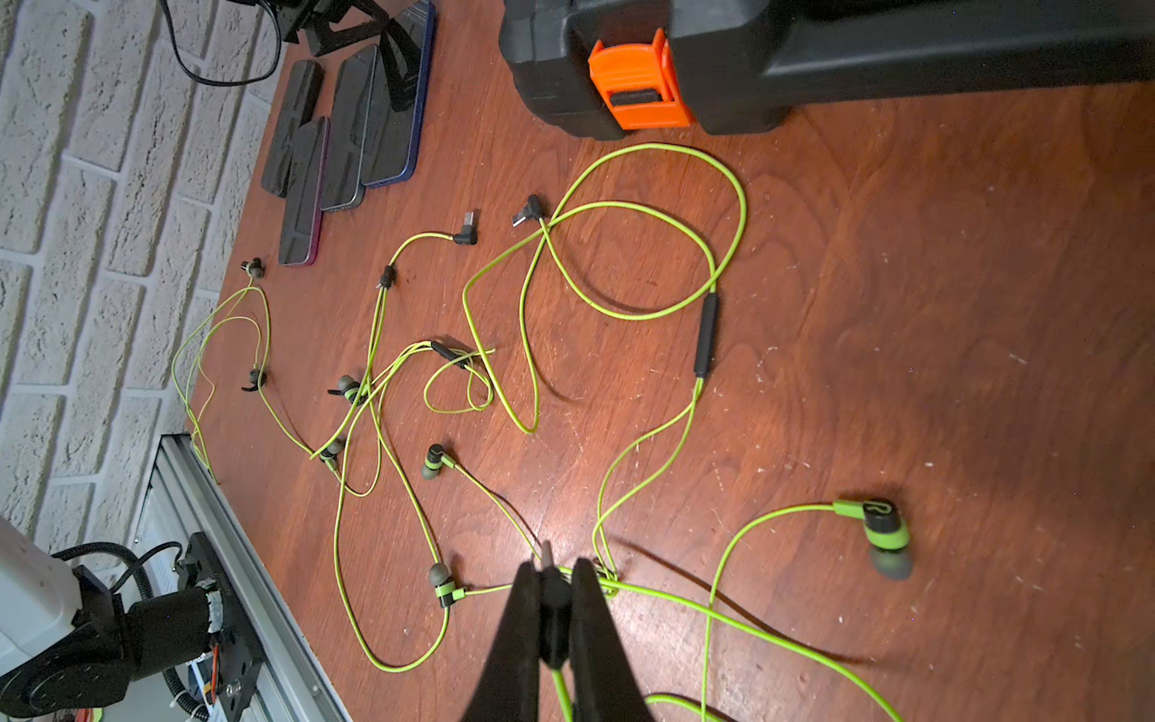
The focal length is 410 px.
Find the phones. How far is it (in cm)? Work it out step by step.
Pixel: (351, 125)
Edges: (341, 209), (358, 52)
Apparent span = √((358 − 341)² + (209 − 52)²) = 158 px
True span ≈ 14.3 cm
Depth = focal length × true span / apparent span = 410 × 14.3 / 158 = 37.1 cm
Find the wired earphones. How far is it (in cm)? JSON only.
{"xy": [706, 335], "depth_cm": 18.3}
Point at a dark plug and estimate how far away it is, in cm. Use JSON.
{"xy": [553, 600], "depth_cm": 7.9}
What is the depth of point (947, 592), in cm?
13.6
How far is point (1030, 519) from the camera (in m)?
0.128
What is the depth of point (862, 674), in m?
0.145
